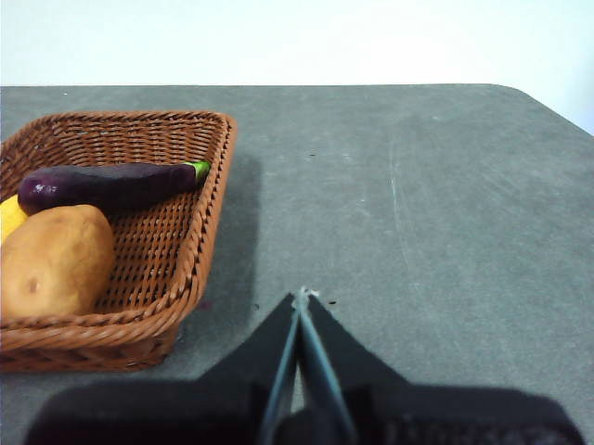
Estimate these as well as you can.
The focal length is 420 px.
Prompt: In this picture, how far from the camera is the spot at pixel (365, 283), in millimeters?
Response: Depth: 314 millimeters.

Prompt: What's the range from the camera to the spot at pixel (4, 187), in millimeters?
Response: It's roughly 326 millimeters from the lens.

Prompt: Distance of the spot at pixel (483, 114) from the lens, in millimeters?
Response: Somewhere near 615 millimeters.

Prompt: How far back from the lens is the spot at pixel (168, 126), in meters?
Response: About 0.413 meters from the camera.

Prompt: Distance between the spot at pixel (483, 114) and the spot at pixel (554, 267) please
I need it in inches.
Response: Close to 13.7 inches.

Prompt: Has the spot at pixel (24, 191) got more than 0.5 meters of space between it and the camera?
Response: no

